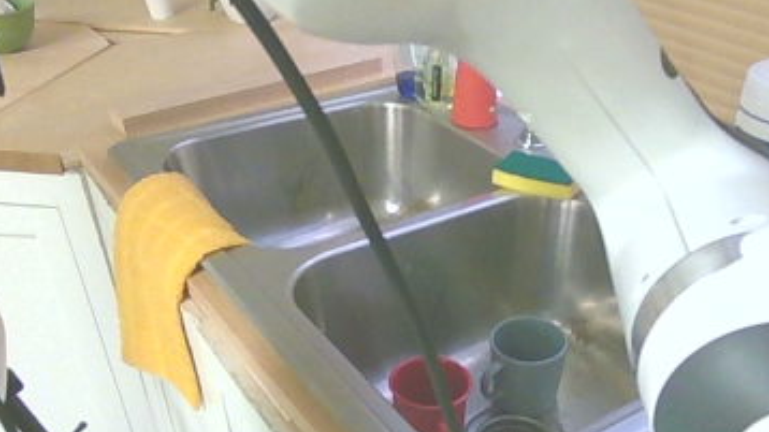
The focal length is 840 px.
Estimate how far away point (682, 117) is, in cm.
35.3
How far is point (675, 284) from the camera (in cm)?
31.5
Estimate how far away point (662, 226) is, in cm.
35.0
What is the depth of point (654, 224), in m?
0.357
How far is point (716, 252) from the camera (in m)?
0.311
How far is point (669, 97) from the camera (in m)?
0.346
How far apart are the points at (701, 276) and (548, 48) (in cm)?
10.5
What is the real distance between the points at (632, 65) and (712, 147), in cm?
5.6
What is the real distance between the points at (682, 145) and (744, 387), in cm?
12.9
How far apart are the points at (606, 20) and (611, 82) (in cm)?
2.5
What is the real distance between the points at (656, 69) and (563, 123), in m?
0.042
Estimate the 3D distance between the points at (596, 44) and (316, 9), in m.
0.138
